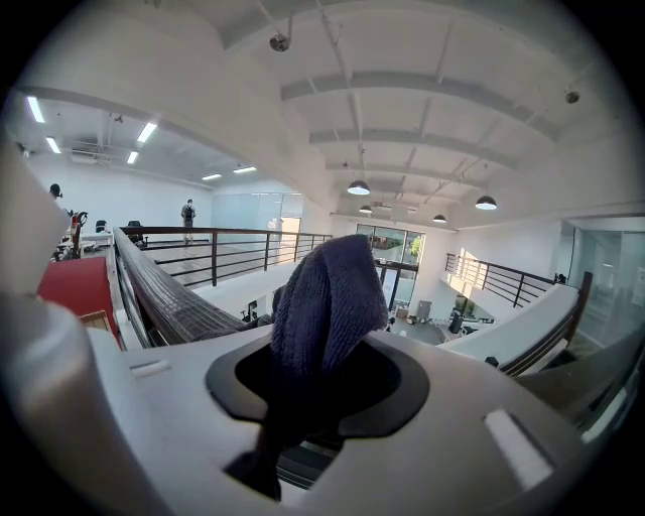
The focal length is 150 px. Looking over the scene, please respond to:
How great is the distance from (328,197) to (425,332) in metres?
7.09

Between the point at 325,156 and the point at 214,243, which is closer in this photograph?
the point at 214,243

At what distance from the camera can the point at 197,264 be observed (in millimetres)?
1656

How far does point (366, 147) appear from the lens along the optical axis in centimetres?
338.7

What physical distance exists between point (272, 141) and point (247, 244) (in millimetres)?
1928

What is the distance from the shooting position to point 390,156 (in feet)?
11.53

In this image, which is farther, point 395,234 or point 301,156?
point 395,234

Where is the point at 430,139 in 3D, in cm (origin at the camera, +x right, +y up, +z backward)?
(235.2, 246.6, -236.7)

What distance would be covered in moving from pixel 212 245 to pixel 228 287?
66.6cm

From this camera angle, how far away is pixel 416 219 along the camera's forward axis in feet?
18.95

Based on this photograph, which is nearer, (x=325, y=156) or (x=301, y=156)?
(x=301, y=156)

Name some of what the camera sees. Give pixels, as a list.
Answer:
- cloth [328, 301]

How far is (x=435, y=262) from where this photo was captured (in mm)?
6010

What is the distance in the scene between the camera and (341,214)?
6977 mm

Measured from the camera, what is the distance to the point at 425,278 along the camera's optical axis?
20.534ft

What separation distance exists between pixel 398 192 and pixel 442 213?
2276 millimetres

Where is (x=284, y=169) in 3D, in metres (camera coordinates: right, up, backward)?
(-0.744, 1.784, -2.913)

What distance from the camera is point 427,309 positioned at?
6.23 meters
